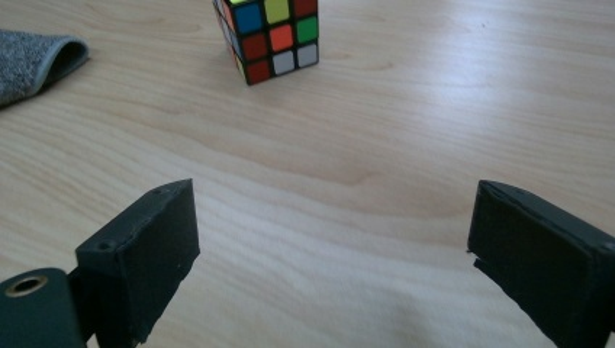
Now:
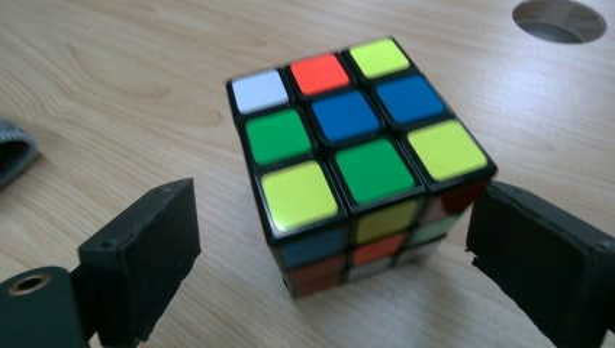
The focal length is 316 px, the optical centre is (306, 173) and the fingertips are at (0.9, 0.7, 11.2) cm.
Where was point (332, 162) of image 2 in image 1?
out of view
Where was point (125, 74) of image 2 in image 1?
[131, 14]
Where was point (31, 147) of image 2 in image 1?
[83, 47]
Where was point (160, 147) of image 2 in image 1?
[165, 43]
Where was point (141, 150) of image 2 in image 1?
[153, 45]
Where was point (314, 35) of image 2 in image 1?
out of view
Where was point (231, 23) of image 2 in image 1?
out of view
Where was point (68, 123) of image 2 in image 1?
[100, 40]
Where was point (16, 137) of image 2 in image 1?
[73, 39]
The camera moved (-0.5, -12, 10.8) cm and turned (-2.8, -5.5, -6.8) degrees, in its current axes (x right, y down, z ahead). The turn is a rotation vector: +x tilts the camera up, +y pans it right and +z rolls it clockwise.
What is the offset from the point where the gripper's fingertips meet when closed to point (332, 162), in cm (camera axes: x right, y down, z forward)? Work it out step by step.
Match in image 1: out of view, so can't triangulate
Depth by eye ≈ 7.9 cm
Right of the camera = (x - centre x) * depth / focal length = (332 - 306) * 7.9 / 316 = 0.7 cm
Down from the camera = (y - centre y) * depth / focal length = (162 - 173) * 7.9 / 316 = -0.3 cm
Offset = (right, down, depth) - fingertips = (0.7, -0.3, 7.9) - (0.9, 0.7, 11.2) = (-0.2, -1.0, -3.3) cm
Between the fingers? no
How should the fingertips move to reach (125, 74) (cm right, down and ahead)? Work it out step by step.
Match in image 1: (131, 14)
Lens distortion: small
Corrected for the turn = (131, 14) rotated by (2.8, 5.5, 6.8) degrees = (185, -16)
Parallax in y = -16 - 74 = -90 px
Pixels from centre = -16 - 173 = -189 px
Depth = (focal length * move down - pixels from centre * move ahead) / parallax = (316 * (-12) - (-189) * 10.8) / (-90) = (-3792 - (-2041.2)) / (-90) = -1750.8 / (-90) = 19.5 cm
Right of the camera = (x - centre x) * depth / focal length = (125 - 306) * 19.5 / 316 = -11.2 cm
Down from the camera = (y - centre y) * depth / focal length = (74 - 173) * 19.5 / 316 = -6.1 cm
Offset = (right, down, depth) - fingertips = (-11.2, -6.1, 19.5) - (0.9, 0.7, 11.2) = (-12.1, -6.8, 8.3) cm
Between the fingers? no
